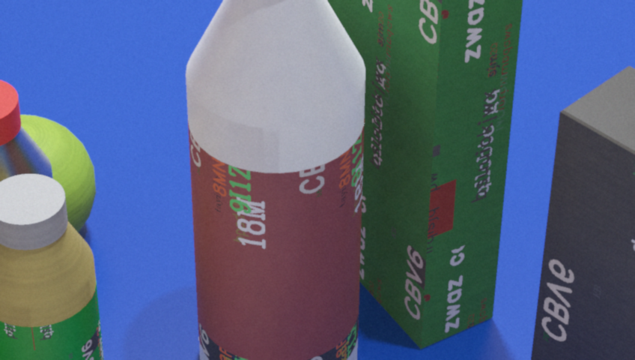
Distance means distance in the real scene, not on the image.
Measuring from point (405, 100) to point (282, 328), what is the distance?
10.5 cm

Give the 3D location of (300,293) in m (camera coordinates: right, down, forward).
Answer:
(-0.007, 0.045, 0.725)

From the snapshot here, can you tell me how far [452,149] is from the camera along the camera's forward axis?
2.394ft

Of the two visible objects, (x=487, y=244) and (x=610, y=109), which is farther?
(x=487, y=244)

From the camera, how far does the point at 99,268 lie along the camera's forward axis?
835 mm

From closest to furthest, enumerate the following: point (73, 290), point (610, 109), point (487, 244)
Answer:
point (610, 109) < point (73, 290) < point (487, 244)

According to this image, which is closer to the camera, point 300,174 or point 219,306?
point 300,174

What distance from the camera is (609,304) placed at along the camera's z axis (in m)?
0.678

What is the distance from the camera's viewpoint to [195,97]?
0.682 meters

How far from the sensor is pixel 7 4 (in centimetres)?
99.7

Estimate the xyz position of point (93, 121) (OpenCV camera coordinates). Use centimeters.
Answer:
(-11.4, -3.0, 91.9)

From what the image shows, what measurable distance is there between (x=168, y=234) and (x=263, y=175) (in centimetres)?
17.9

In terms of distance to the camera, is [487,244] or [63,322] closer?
[63,322]

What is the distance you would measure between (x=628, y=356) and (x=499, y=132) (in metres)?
0.111

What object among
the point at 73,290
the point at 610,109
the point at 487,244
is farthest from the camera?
the point at 487,244

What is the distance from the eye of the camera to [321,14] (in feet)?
2.196

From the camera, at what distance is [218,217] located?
2.324 ft

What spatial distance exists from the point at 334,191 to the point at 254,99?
0.056m

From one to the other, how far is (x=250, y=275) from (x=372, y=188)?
8.9 centimetres

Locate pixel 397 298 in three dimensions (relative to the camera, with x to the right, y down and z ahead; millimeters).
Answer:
(35, 52, 798)

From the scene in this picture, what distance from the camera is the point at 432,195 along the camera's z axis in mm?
739

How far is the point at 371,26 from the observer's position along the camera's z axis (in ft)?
2.407

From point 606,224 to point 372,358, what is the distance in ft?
0.550
